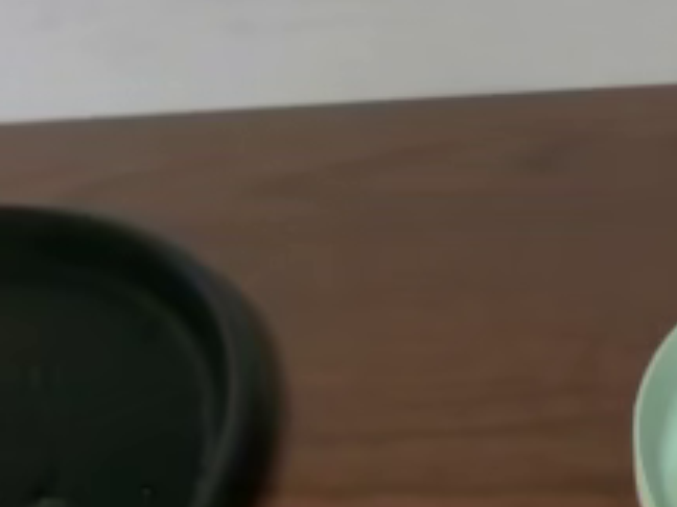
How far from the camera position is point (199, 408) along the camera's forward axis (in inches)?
15.59

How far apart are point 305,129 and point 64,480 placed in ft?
0.923

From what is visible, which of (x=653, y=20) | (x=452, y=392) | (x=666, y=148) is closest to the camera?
(x=452, y=392)

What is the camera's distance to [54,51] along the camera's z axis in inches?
25.54

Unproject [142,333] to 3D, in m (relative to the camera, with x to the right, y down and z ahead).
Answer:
(-0.075, 0.032, 0.443)

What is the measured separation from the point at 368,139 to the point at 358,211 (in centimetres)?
8.4

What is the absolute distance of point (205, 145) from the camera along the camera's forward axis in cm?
60.7

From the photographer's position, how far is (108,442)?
0.390 meters

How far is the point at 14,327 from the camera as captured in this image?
0.465 meters

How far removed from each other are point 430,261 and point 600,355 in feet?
0.339

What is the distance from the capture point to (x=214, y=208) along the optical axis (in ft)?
1.772

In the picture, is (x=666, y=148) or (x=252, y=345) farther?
(x=666, y=148)

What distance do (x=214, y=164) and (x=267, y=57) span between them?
0.278ft

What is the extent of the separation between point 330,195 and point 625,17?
20.8 cm

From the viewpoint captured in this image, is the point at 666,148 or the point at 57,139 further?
the point at 57,139

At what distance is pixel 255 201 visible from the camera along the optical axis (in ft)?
1.773

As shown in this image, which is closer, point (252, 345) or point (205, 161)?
point (252, 345)

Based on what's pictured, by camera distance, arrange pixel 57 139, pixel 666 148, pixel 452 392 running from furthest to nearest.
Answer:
pixel 57 139 > pixel 666 148 > pixel 452 392

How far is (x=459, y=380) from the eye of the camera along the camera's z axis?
38.9 cm

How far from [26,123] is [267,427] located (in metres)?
0.355

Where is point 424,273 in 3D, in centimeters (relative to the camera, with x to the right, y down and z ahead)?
(4.0, 0.9, 45.6)

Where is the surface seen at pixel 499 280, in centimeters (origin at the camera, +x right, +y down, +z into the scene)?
(7.1, 1.2, 44.1)

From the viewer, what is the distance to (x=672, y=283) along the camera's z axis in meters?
0.416
